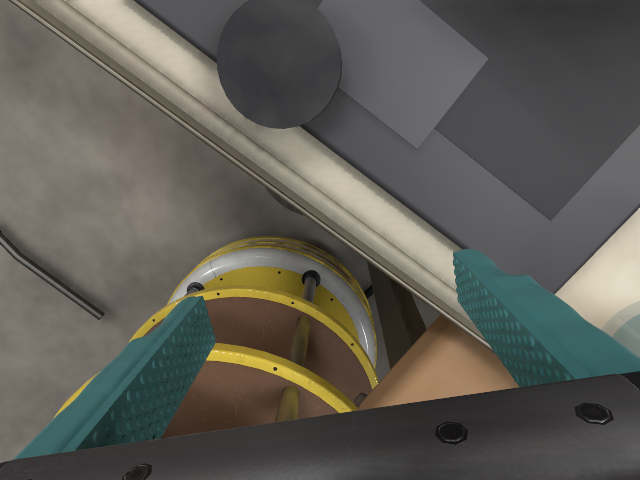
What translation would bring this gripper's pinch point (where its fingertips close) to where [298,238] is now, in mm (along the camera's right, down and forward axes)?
(-68, -31, 1043)

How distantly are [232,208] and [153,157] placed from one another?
0.264 m

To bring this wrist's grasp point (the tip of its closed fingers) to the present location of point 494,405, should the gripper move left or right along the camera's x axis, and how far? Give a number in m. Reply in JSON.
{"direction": "right", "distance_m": 0.024}

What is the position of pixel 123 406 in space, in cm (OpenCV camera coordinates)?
(-5.5, 4.6, 11.5)

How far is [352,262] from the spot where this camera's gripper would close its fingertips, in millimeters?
1060

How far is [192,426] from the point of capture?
61.0 cm

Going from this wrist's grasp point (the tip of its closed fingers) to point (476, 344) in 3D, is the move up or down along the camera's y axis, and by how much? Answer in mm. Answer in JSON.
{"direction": "down", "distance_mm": 74}

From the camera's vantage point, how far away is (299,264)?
3.412 feet

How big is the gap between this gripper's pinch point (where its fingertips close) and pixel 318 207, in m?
0.166

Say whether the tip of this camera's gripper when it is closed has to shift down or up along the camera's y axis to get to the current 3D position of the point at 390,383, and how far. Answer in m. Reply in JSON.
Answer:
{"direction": "down", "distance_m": 0.123}

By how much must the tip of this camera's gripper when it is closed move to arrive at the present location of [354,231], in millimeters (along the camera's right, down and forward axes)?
(25, -33, 162)

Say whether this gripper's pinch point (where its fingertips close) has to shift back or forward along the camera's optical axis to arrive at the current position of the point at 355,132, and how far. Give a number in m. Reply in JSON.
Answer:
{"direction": "forward", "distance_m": 0.133}

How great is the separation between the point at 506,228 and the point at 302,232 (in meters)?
0.913

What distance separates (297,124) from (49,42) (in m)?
1.177

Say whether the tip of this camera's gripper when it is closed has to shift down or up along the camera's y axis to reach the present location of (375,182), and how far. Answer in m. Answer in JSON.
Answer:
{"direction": "up", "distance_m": 0.072}

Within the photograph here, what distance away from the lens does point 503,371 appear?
1.319ft

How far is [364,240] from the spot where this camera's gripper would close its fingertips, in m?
0.169

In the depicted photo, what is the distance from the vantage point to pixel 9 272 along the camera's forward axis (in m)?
1.295

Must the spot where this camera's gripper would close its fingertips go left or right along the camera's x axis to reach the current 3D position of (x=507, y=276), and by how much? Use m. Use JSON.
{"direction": "right", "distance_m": 0.058}

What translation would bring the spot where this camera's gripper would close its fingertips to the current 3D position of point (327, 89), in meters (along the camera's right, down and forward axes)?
(0.001, -0.129, 0.100)
